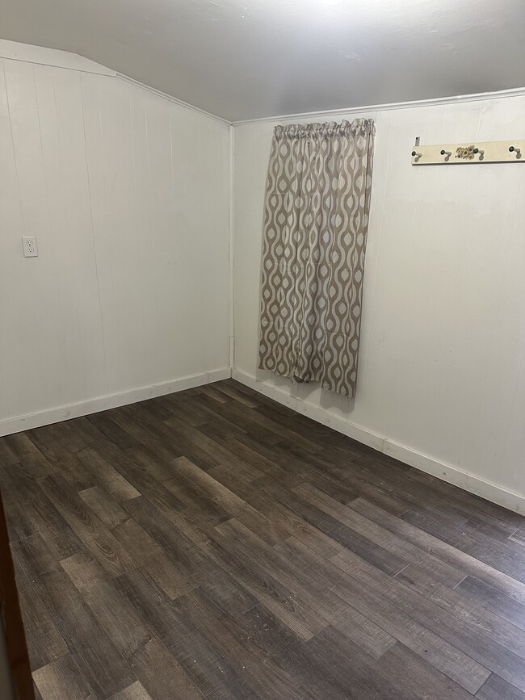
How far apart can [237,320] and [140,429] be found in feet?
4.04

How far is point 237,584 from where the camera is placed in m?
1.93

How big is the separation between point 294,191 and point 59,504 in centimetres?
225

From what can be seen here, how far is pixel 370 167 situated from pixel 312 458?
170cm

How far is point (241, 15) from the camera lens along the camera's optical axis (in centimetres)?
201

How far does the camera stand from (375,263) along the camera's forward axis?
281 centimetres

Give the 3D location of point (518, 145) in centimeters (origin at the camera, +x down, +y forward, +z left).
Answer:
(-90, 216, -114)

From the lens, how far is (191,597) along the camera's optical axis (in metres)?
1.87

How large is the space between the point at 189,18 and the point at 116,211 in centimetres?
135

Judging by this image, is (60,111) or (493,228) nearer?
(493,228)

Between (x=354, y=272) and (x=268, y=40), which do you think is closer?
(x=268, y=40)

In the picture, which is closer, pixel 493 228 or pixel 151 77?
pixel 493 228

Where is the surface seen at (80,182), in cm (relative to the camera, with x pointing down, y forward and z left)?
(-104, 301, 112)

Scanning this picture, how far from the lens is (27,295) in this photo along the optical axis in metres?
2.95

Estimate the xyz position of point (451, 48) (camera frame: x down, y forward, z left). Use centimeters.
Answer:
(-119, 192, -74)

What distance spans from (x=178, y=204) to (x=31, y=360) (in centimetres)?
145

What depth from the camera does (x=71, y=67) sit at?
281 cm

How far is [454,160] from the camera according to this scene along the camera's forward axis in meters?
2.38

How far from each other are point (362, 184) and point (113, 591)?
2.33 metres

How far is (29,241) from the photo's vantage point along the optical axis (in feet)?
9.49

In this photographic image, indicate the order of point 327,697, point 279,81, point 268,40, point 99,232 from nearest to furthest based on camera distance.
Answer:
1. point 327,697
2. point 268,40
3. point 279,81
4. point 99,232

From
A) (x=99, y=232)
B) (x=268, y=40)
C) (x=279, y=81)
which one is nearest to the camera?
(x=268, y=40)

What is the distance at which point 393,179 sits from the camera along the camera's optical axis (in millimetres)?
2654
